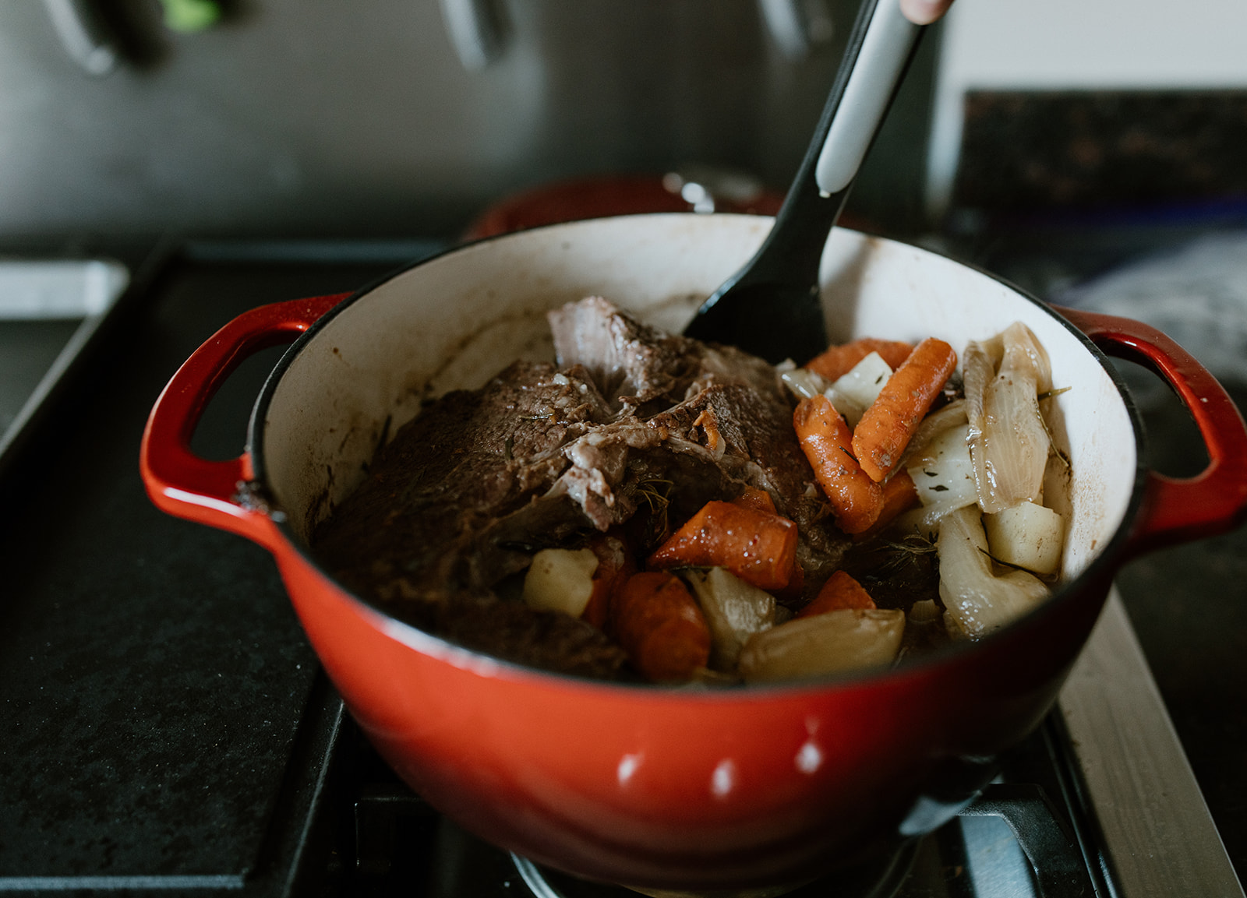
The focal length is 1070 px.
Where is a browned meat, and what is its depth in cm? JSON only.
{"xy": [567, 481], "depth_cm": 34.3}
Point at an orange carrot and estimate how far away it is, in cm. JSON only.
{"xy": [733, 544], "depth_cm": 34.0}
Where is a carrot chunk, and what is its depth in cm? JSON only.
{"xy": [902, 407], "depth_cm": 37.6}
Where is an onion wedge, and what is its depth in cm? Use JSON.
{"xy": [1008, 416], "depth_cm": 36.4}
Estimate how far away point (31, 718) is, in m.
0.347
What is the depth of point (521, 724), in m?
0.250
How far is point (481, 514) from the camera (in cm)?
33.3
